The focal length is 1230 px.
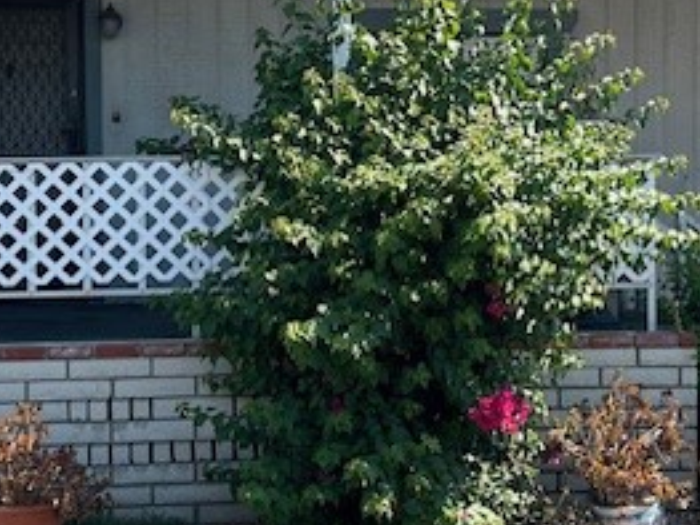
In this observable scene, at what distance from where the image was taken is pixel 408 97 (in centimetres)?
576

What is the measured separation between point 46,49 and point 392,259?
4.22 metres

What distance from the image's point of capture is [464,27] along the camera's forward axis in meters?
5.91

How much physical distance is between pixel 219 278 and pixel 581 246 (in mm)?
1713

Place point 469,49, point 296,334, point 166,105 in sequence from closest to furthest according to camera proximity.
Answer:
point 296,334
point 469,49
point 166,105

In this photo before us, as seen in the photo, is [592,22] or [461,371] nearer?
[461,371]

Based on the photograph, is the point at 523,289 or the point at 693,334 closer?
the point at 523,289

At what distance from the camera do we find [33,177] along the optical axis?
6305 mm

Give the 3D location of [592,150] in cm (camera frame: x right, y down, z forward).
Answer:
(112, -52, 563)

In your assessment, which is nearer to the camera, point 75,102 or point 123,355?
point 123,355

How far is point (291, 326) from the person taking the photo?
5.21 meters

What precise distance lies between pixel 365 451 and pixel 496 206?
1.22 m

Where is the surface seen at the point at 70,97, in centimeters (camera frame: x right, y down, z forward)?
(-193, -115, 853)

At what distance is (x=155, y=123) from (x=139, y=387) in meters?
2.72

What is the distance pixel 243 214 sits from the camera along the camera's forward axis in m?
5.71

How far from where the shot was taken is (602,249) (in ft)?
18.5

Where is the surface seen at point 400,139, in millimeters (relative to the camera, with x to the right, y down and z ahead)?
(231, -557, 5550)

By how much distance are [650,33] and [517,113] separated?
314 cm

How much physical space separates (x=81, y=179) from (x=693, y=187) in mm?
4443

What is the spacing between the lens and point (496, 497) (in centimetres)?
576

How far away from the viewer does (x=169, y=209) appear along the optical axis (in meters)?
6.38

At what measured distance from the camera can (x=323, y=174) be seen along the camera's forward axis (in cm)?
549

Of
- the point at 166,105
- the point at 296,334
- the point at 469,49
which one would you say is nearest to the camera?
the point at 296,334
